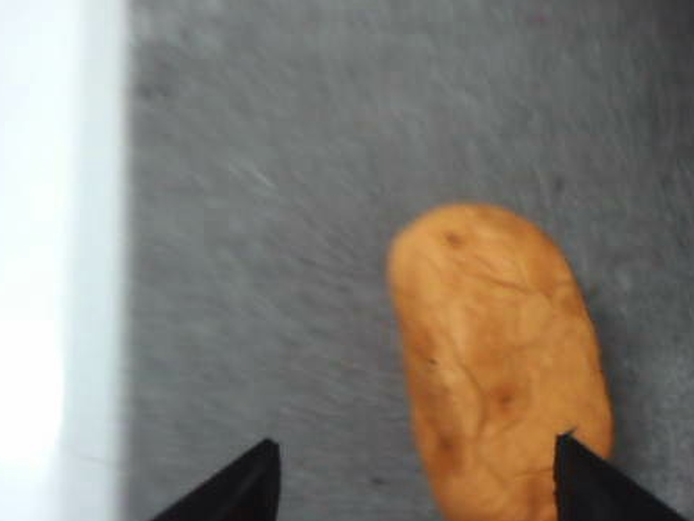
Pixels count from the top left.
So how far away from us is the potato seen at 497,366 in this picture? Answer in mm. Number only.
166
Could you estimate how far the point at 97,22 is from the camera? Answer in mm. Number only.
258
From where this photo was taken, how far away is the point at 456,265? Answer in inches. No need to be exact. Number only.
7
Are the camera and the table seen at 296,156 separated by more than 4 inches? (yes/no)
Yes
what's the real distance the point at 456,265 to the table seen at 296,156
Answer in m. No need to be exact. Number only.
0.08
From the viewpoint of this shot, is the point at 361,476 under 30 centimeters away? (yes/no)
Yes
